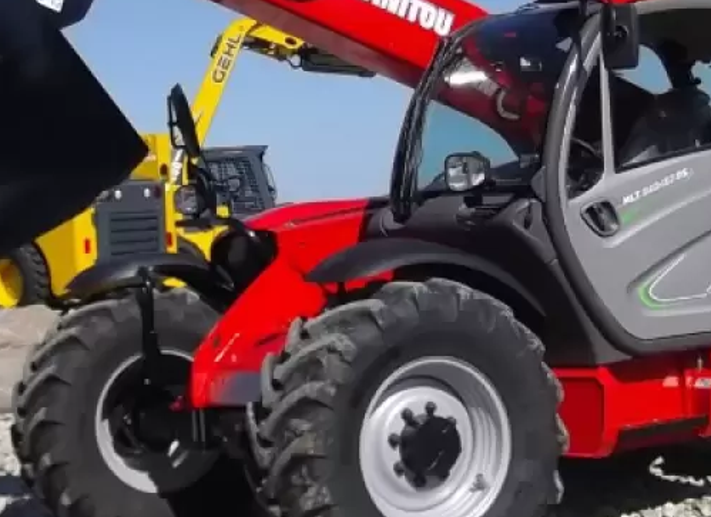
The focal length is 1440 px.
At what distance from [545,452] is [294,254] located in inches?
56.3

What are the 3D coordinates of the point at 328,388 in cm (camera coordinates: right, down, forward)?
(-9, 44, 491)

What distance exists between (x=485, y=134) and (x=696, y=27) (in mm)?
1160

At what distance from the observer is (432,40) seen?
7211 millimetres

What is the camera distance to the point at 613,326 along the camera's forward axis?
229 inches

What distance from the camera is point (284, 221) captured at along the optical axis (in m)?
6.56

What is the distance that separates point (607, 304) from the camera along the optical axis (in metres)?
5.81

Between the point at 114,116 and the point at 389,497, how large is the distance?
1.70 metres

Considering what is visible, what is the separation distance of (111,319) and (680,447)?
3.34 metres

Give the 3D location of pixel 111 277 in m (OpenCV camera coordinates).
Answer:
(-1.06, 0.08, 6.24)

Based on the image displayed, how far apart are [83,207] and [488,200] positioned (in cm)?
189

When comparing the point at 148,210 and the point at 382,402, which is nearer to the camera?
the point at 382,402

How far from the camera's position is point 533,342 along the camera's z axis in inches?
214

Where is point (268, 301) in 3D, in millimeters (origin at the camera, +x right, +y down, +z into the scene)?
(-341, 167, 5652)

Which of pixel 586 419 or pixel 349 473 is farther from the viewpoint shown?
pixel 586 419

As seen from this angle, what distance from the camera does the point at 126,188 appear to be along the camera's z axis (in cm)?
1495

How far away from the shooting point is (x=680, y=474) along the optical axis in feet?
23.5

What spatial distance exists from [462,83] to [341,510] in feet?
7.34

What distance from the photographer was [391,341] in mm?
5053

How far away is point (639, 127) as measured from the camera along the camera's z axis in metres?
6.18

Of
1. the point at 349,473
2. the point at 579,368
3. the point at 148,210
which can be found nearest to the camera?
the point at 349,473

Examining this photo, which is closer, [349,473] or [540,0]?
[349,473]

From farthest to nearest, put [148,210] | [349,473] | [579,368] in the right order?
[148,210], [579,368], [349,473]
